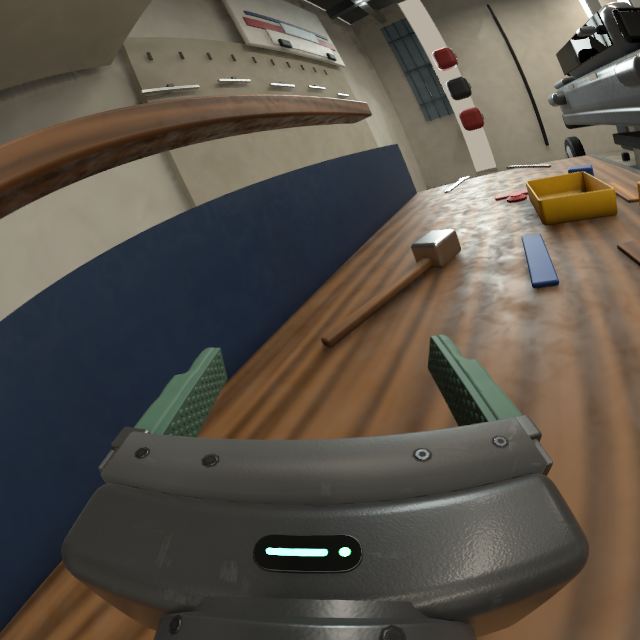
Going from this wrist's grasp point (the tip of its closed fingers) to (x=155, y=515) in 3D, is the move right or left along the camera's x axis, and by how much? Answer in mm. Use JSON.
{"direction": "left", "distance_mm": 37}

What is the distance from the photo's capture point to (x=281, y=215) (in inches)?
22.95

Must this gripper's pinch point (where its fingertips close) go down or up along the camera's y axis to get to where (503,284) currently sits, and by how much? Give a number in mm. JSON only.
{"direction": "up", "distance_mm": 66}

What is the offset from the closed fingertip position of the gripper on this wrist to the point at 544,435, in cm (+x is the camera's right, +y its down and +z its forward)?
(15.2, 5.9, 0.3)

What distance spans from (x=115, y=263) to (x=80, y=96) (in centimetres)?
248.8

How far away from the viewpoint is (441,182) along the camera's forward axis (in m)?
7.578

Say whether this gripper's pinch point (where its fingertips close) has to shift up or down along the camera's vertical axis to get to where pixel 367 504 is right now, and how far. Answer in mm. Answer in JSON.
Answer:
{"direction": "down", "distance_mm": 16}

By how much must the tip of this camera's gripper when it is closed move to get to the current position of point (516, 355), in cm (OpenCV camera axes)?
(17.6, 1.2, 8.1)

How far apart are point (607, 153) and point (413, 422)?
9036 mm

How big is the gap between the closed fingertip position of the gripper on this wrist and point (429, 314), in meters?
0.252

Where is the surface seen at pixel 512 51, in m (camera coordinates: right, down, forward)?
(4.616, -6.438, 4.446)

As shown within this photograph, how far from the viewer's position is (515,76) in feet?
16.054

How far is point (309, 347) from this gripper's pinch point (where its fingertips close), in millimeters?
275

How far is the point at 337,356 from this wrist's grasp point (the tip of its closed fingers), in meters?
0.223

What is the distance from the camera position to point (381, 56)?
6156mm

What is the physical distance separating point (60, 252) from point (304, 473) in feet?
7.131

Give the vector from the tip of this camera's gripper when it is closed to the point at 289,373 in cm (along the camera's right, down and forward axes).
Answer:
(-4.2, 4.8, 23.4)

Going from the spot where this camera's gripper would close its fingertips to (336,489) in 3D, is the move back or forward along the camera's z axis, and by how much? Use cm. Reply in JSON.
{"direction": "back", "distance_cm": 10.4}

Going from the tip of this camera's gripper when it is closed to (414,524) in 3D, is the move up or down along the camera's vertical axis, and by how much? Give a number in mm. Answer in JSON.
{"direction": "down", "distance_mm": 17}

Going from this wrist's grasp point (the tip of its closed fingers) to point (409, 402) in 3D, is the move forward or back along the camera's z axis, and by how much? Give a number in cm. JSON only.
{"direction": "forward", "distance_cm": 9.8}
